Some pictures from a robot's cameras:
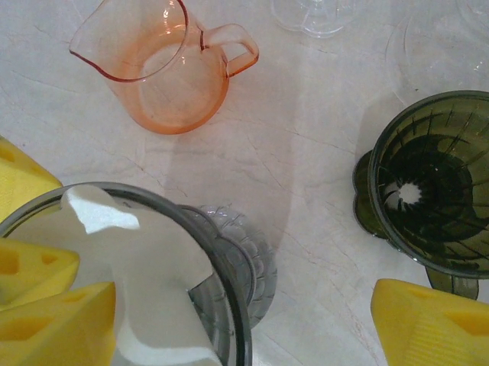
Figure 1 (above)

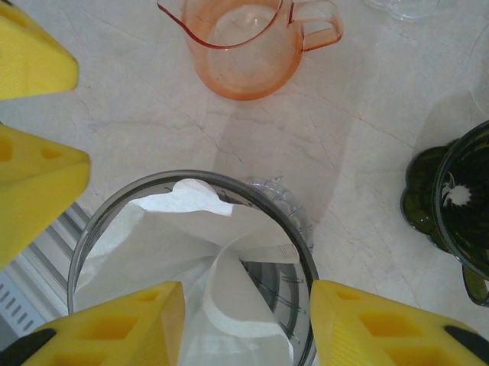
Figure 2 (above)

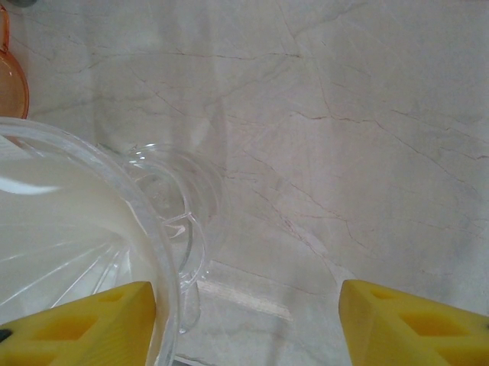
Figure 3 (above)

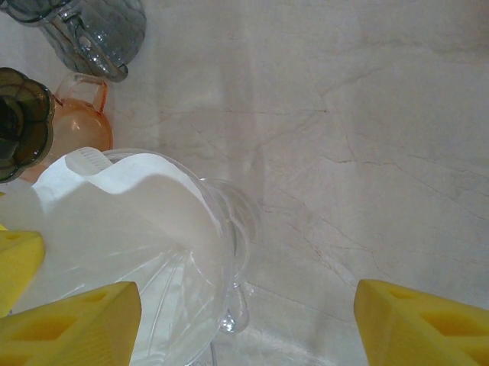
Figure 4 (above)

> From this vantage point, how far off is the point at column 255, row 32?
31.8 centimeters
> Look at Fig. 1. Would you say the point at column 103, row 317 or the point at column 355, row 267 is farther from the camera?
the point at column 355, row 267
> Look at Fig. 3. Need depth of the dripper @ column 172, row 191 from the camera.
25.7 centimeters
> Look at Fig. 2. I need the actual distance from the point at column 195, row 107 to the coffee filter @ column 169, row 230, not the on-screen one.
20.4 centimeters
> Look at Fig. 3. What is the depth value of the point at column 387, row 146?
24.8 centimeters
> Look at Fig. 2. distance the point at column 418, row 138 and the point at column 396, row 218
7.2 centimeters
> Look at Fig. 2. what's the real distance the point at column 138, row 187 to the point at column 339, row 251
20.8 centimeters
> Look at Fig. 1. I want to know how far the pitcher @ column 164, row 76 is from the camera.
20.8 centimeters
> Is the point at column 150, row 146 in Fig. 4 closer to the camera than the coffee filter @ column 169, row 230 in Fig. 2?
no
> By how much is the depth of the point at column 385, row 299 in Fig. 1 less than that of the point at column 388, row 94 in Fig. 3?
16.0 centimeters
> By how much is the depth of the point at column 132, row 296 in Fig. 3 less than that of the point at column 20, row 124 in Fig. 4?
16.5 centimeters
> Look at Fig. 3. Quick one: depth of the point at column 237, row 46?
24.8 centimeters
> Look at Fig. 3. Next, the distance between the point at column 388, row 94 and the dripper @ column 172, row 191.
19.7 centimeters
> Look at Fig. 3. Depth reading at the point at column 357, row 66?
24.5 centimeters
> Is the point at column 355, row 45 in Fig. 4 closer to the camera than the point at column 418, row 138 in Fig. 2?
no
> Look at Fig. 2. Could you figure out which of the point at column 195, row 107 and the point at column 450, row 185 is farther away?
the point at column 195, row 107
